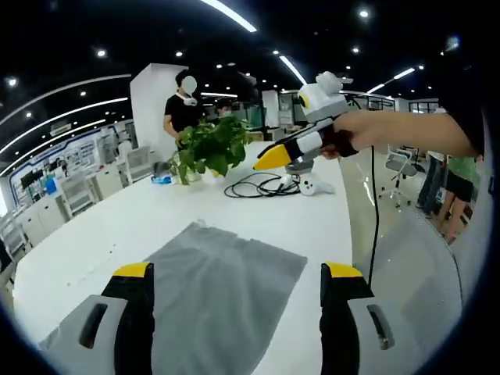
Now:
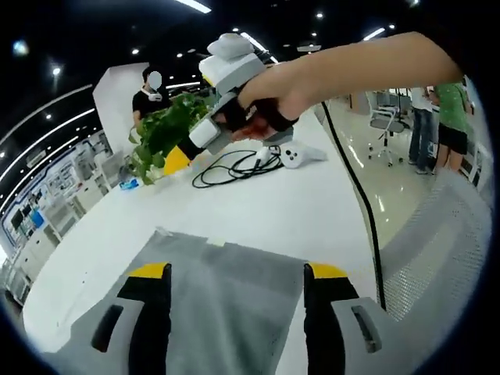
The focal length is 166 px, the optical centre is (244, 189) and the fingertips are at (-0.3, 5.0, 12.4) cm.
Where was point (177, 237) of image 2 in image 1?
[211, 231]
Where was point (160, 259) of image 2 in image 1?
[194, 245]
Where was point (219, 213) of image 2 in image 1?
[247, 218]
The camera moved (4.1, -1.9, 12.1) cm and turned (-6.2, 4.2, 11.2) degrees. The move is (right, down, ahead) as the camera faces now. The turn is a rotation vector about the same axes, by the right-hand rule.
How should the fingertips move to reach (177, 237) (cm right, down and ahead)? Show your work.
Same point in image 1: (211, 231)
Lens distortion: too large to triangulate
Estimated depth ≈ 32.6 cm
Right of the camera ≈ -14.4 cm
Down from the camera ≈ 10.3 cm
From the fingertips = (right, down, depth) - fingertips = (-14.4, 10.3, 32.6) - (-0.3, 5.0, 12.4) = (-14.1, 5.3, 20.2) cm
Is that point where the fingertips would close? no
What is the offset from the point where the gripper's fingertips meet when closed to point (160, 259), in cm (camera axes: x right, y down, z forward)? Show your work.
Same point in image 1: (194, 245)
Lens distortion: too large to triangulate
Estimated depth ≈ 27.9 cm
Right of the camera ≈ -16.8 cm
Down from the camera ≈ 14.0 cm
From the fingertips = (right, down, depth) - fingertips = (-16.8, 14.0, 27.9) - (-0.3, 5.0, 12.4) = (-16.5, 9.0, 15.5) cm
Is that point where the fingertips would close? no
